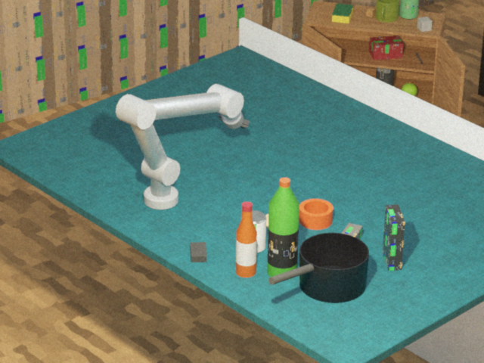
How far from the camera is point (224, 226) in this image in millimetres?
5331

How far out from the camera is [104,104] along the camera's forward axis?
6010 mm

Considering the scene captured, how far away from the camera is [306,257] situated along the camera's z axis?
5.084m

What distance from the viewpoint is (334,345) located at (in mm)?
4801

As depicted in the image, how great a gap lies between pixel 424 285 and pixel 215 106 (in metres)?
0.851

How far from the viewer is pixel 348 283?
495.3cm

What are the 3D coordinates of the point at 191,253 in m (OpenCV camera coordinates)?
(-0.149, 0.213, 5.153)

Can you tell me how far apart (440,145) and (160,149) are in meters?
1.027

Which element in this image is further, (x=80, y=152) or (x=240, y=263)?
(x=80, y=152)

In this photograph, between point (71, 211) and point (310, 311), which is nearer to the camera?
point (310, 311)

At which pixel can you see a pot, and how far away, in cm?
[330, 268], 513.0 cm

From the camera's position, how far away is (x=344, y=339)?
15.824ft

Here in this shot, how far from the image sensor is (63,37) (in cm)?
776.4

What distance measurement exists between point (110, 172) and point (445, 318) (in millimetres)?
1273

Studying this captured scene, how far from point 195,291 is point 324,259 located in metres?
1.571

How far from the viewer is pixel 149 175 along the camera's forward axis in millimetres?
5381

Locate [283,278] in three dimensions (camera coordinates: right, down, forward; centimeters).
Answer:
(11.7, 27.0, 485.0)
